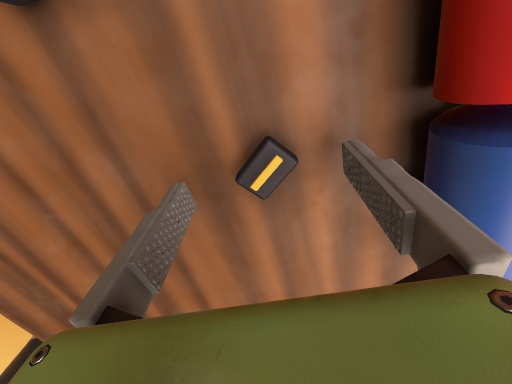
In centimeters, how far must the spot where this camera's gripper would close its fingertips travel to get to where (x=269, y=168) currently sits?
0.8

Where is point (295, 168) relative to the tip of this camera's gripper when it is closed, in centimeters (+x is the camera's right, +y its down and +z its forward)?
(2.5, -0.7, 1.4)

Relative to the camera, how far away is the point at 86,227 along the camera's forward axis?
0.196 metres

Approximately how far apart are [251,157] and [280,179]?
25mm

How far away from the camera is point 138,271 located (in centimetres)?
9.3

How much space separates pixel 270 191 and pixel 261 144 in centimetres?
3.5

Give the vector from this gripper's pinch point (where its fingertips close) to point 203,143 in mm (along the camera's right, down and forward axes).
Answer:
(-41, -24, 6)

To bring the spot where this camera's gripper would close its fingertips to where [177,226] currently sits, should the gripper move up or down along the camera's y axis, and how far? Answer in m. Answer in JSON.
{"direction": "down", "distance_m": 0.030}

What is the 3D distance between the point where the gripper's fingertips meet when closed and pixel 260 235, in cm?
6.8

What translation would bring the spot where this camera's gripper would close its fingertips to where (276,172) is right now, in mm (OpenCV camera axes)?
(10, -4, 3)

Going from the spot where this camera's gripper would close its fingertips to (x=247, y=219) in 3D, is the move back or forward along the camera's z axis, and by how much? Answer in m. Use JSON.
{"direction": "forward", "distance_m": 0.039}

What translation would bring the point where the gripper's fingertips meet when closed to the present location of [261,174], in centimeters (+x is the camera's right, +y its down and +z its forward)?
(-0.1, -0.2, 0.1)

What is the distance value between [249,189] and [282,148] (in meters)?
0.037

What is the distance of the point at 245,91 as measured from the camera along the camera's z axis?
13.4cm

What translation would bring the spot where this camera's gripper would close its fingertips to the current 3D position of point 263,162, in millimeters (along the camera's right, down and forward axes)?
(1, -10, -1)

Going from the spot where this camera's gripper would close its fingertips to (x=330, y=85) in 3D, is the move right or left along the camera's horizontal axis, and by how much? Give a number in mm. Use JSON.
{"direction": "right", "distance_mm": 41}

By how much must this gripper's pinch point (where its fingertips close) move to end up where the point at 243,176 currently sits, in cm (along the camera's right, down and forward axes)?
(-1.3, -0.1, 0.5)

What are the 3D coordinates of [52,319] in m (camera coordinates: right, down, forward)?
(-0.260, 0.163, 0.278)

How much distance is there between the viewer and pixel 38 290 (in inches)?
9.72

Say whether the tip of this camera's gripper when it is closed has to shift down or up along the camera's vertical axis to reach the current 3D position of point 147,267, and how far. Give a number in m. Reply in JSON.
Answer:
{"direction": "down", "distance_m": 0.043}
